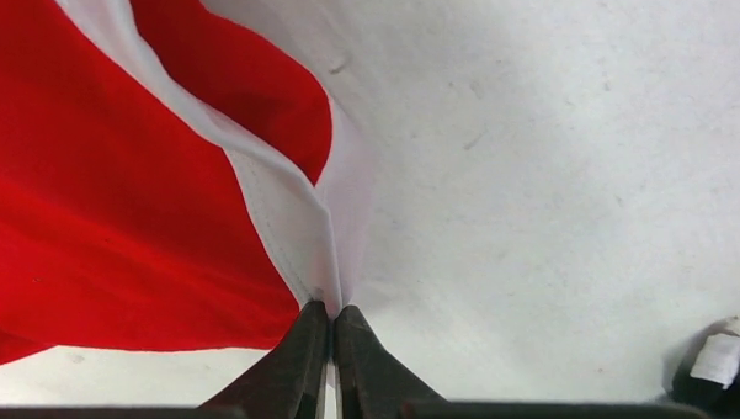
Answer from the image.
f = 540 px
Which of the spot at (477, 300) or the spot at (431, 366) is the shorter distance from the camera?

the spot at (477, 300)

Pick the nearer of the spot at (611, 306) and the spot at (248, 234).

the spot at (248, 234)

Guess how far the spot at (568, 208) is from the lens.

0.153m

